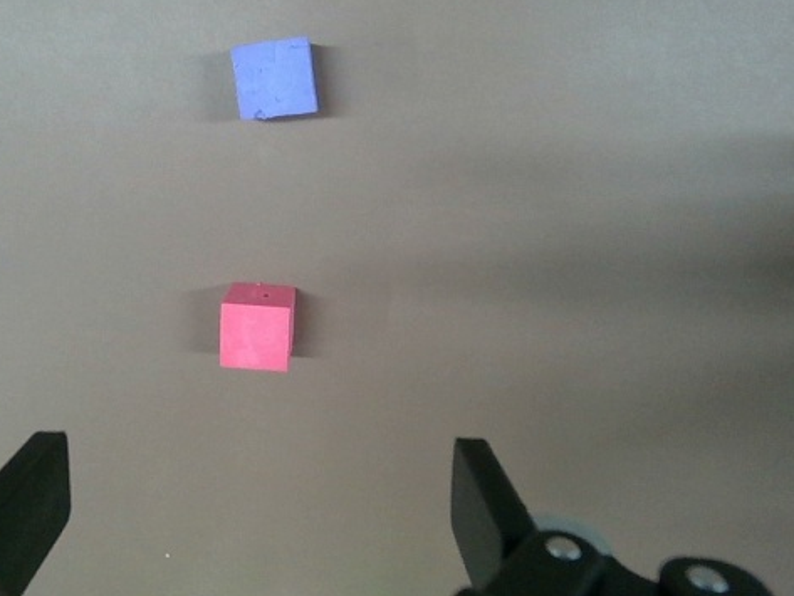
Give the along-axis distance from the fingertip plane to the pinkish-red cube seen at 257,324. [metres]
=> Roughly 0.391 m ahead of the tips.
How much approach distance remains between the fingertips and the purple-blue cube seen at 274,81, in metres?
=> Approx. 0.366 m.
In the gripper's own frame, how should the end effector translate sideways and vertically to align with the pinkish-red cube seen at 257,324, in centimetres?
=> The in-plane displacement from the gripper axis to the pinkish-red cube seen at 257,324 amounts to 2.9 cm to the left and 5.5 cm down.
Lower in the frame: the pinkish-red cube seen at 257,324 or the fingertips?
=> In the frame, the fingertips appear lower than the pinkish-red cube seen at 257,324.
